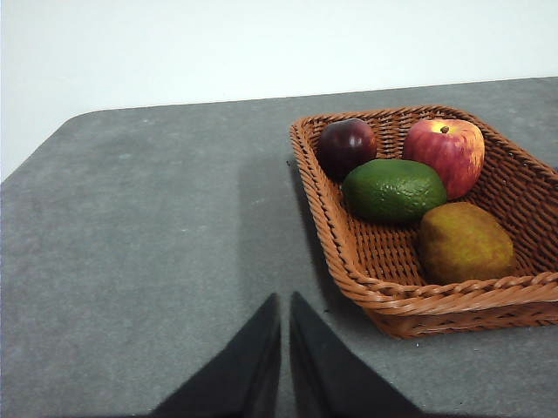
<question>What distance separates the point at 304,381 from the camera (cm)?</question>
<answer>9.2cm</answer>
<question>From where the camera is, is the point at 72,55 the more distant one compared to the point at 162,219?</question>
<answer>yep</answer>
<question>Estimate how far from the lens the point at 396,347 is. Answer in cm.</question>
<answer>25.0cm</answer>
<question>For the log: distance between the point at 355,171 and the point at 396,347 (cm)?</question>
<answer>15.4cm</answer>
